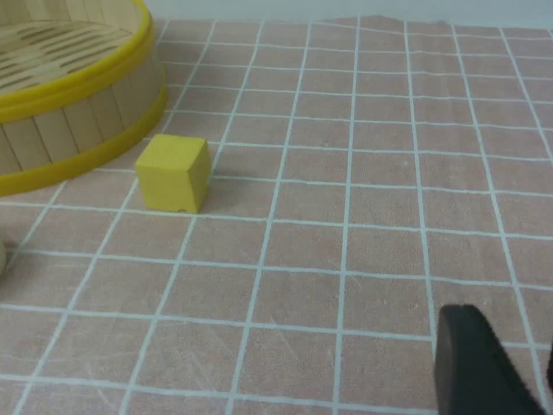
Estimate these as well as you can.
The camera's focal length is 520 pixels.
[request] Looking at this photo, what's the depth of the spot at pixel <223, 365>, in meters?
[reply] 0.256
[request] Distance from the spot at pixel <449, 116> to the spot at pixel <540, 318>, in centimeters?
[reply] 19.3
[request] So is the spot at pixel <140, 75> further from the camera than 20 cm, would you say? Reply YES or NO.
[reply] YES
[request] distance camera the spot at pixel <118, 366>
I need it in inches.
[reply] 10.3
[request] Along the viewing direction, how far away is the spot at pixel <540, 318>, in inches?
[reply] 10.3
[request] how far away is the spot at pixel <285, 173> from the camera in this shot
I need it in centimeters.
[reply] 36.6
